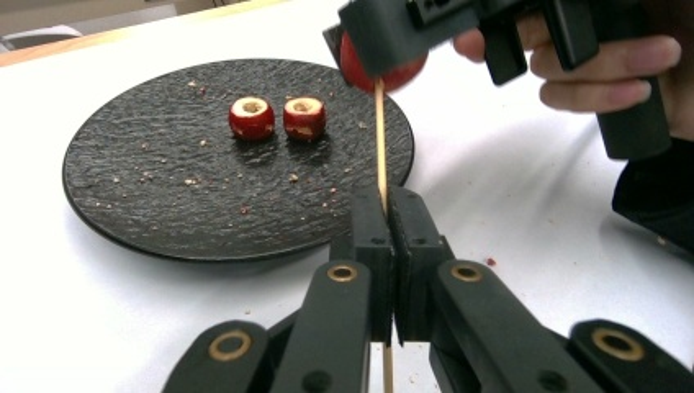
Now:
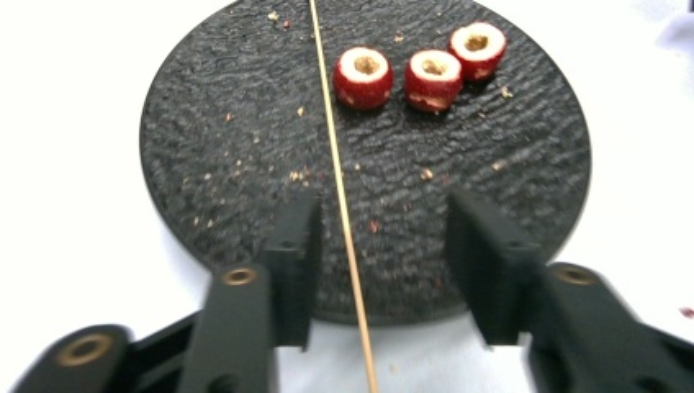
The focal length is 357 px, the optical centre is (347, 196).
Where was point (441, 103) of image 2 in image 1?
[308, 131]
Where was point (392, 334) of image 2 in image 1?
[251, 287]
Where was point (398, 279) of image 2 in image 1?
[251, 237]
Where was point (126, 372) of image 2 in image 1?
on the gripper
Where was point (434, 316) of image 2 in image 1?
[271, 255]
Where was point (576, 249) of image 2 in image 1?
hidden
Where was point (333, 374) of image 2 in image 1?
[196, 316]
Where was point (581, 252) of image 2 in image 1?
hidden
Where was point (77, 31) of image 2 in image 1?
[39, 100]
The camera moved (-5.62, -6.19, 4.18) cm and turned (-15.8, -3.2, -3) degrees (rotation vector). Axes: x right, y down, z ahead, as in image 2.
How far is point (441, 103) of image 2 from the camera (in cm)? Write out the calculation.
Same point in image 1: (308, 131)
Lens distortion: small
Corrected for the turn = (308, 131) rotated by (15.8, 3.2, 3) degrees = (332, 20)
Parallax in x = 332 − 441 = -109 px
Pixels from centre = 332 − 347 = -15 px
Depth = (focal length × move right − pixels from centre × move ahead) ÷ parallax = (357 × (-5.62) − (-15) × 4.18) ÷ (-109) = (-2006.34 − (-62.7)) ÷ (-109) = -1943.64 ÷ (-109) = 17.8 cm
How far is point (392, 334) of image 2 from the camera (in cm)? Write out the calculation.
Same point in image 1: (251, 287)
Lens distortion: small
Corrected for the turn = (251, 287) rotated by (15.8, 3.2, 3) degrees = (273, 182)
Parallax in y = 182 − 334 = -152 px
Pixels from centre = 182 − 196 = -14 px
Depth = (focal length × move down − pixels from centre × move ahead) ÷ parallax = (357 × (-6.19) − (-14) × 4.18) ÷ (-152) = (-2209.83 − (-58.52)) ÷ (-152) = -2151.31 ÷ (-152) = 14.2 cm
